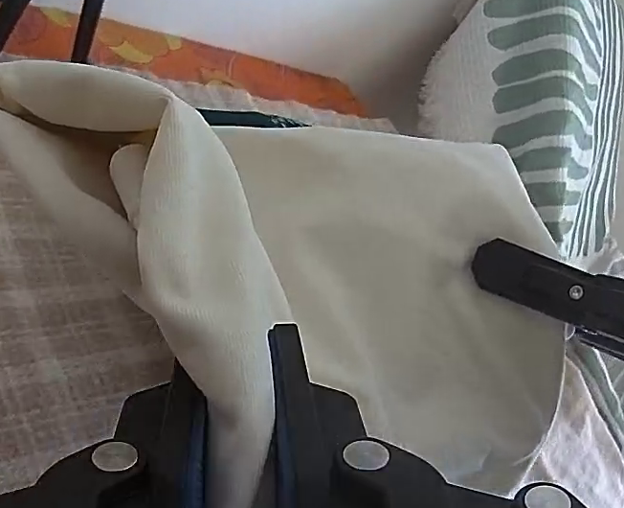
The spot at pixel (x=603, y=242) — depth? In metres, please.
1.095 metres
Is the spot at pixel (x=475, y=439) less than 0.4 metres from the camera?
yep
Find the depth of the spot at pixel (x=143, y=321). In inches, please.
11.5 inches
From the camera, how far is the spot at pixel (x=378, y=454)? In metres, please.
0.083 metres
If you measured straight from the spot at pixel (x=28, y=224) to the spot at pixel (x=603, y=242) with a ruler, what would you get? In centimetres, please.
110.3 centimetres
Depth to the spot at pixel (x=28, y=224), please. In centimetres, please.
27.7 centimetres
